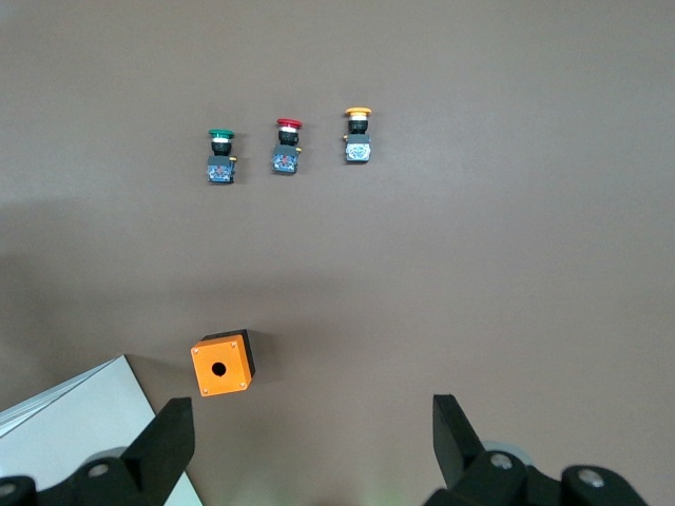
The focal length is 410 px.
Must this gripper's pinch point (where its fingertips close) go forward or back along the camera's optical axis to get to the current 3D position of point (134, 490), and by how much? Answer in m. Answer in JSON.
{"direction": "back", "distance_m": 0.068}

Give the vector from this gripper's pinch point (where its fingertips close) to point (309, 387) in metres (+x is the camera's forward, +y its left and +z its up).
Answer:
(0.518, 0.040, -0.162)

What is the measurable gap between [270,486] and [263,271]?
0.38 m

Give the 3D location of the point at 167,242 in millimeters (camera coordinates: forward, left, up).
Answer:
(656, 278, 19)

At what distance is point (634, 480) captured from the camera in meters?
0.69

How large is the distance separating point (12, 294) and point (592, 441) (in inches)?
39.39

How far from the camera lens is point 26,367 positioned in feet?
2.23

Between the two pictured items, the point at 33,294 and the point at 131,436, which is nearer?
the point at 131,436

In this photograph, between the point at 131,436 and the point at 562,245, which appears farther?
the point at 562,245

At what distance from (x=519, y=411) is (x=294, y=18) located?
72.6cm

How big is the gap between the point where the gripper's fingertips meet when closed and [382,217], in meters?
0.50

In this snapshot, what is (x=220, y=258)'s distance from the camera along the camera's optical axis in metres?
0.66

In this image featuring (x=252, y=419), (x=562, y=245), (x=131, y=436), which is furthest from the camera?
(x=252, y=419)

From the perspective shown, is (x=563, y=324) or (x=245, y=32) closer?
(x=245, y=32)

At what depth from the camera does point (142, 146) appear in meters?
0.64

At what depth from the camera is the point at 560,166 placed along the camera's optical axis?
0.63 meters

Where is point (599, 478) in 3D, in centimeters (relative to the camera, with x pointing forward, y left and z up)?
(9.4, -6.0, -5.2)

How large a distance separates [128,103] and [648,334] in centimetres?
91.2

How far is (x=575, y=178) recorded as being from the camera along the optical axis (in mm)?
635

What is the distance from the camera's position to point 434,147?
2.079 feet

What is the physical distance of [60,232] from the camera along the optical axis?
2.148 feet

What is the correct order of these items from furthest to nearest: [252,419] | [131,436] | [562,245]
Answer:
[252,419], [562,245], [131,436]

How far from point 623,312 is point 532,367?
17.2 centimetres

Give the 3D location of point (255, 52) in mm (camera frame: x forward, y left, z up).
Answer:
(619, 129, 309)

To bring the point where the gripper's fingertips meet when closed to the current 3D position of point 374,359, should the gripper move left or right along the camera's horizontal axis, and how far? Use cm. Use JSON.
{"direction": "right", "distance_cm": 6.9}

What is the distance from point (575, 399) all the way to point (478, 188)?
15.37 inches

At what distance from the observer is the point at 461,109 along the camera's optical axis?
626mm
